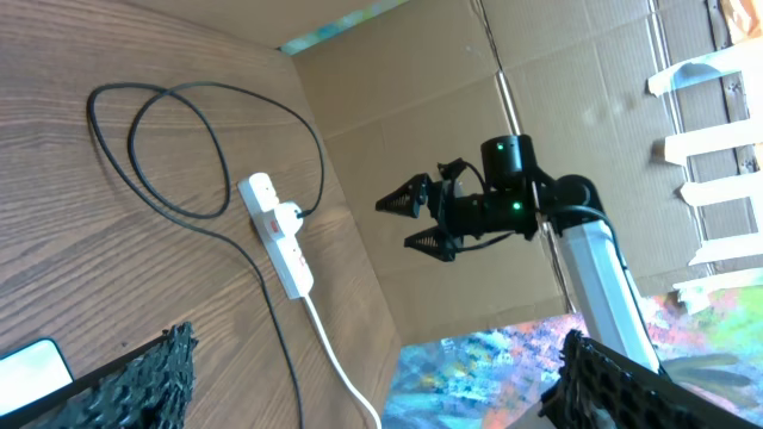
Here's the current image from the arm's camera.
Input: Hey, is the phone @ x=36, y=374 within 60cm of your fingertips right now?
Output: Yep.
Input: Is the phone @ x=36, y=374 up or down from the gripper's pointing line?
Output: Down.
